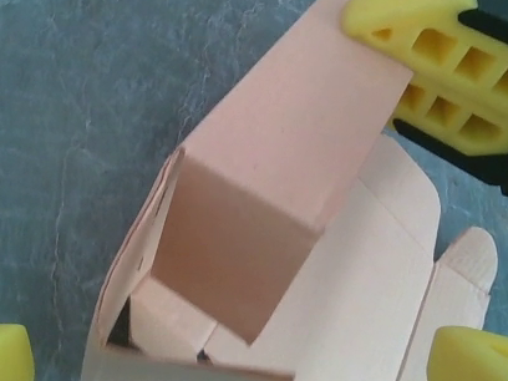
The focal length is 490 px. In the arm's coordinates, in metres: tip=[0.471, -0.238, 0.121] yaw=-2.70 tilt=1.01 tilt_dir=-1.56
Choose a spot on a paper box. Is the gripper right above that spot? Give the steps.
Paper box: at (260, 229)
Spot straight below the gripper: (69, 366)
Error right in the picture ≈ 0.011 m
Error up in the picture ≈ 0.027 m
Picture right, in the arm's axes = (cos(yaw), sin(yaw)) = (cos(-2.70), sin(-2.70)) = (-0.904, -0.427)
Picture up, in the arm's axes = (-sin(yaw), cos(yaw)) = (0.427, -0.904)
Move = error right · picture right + error up · picture up = 0.011 · (-0.904, -0.427) + 0.027 · (0.427, -0.904) = (0.002, -0.029) m
Goal = tip + move = (0.471, -0.238) + (0.002, -0.029) = (0.473, -0.267) m
Length of the move = √(0.002² + (-0.029)²) = 0.029 m
Lined up (within 0.02 m)? 0.029 ≥ 0.02, so no
